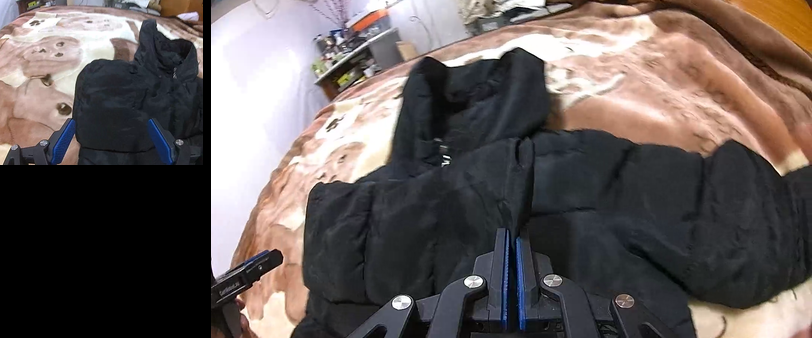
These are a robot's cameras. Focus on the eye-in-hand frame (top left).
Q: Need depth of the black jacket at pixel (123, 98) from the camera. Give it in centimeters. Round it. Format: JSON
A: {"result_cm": 20}
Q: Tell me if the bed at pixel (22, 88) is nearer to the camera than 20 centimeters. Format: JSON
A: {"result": false}
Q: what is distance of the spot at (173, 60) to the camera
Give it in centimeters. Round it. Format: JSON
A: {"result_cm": 34}
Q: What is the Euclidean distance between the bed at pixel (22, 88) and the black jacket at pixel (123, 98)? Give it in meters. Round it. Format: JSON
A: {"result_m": 0.28}
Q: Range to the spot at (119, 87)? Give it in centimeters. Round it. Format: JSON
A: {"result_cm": 21}
